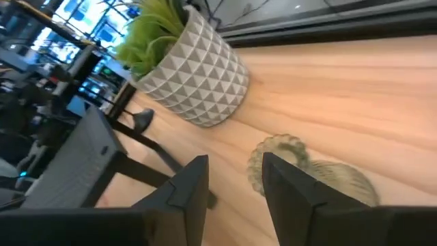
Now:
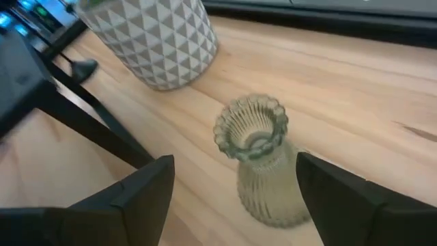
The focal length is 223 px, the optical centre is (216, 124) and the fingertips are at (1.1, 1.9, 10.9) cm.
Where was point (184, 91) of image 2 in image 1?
[227, 124]
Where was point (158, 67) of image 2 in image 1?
[200, 110]
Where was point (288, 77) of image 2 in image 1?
[323, 94]
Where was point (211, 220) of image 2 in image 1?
out of view
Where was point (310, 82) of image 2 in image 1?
[347, 95]
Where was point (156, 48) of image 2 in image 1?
[195, 95]
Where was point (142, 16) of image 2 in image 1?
[178, 74]
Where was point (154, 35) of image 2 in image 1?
[191, 85]
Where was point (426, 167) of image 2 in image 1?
out of view
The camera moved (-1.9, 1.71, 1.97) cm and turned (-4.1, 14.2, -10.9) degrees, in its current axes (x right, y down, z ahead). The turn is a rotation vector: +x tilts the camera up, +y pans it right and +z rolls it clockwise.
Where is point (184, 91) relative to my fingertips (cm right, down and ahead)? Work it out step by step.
In image 1: (227, 124)
Lens distortion: small
With the camera's turn undone = (227, 124) rotated by (4.1, -14.2, 10.9) degrees = (173, 105)
Disparity in y = 105 - 91 = 14 px
Pixels from centre = 105 - 124 = -19 px
Depth = (focal length · move down - pixels from centre · move ahead) / disparity = (223 · 1.71 - (-19) · 1.97) / 14 = (381.33 - (-37.43)) / 14 = 418.76 / 14 = 29.9 cm
Right of the camera = (x - centre x) · depth / focal length = (184 - 216) · 29.9 / 223 = -4.3 cm
Down from the camera = (y - centre y) · depth / focal length = (91 - 124) · 29.9 / 223 = -4.4 cm
From the fingertips = (right, down, depth) - fingertips = (-4.3, -4.4, 29.9) - (1.1, 1.9, 10.9) = (-5.4, -6.3, 19.0) cm
Would the fingertips close on that exact spot? no
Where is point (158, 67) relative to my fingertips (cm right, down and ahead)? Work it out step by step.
In image 1: (200, 110)
Lens distortion: small
With the camera's turn undone = (200, 110) rotated by (4.1, -14.2, 10.9) degrees = (147, 84)
Disparity in y = 84 - 67 = 17 px
Pixels from centre = 84 - 124 = -40 px
Depth = (focal length · move down - pixels from centre · move ahead) / disparity = (223 · 1.71 - (-40) · 1.97) / 17 = (381.33 - (-78.8)) / 17 = 460.13 / 17 = 27.1 cm
Right of the camera = (x - centre x) · depth / focal length = (158 - 216) · 27.1 / 223 = -7.0 cm
Down from the camera = (y - centre y) · depth / focal length = (67 - 124) · 27.1 / 223 = -6.9 cm
From the fingertips = (right, down, depth) - fingertips = (-7.0, -6.9, 27.1) - (1.1, 1.9, 10.9) = (-8.1, -8.8, 16.2) cm
Would the fingertips close on that exact spot? no
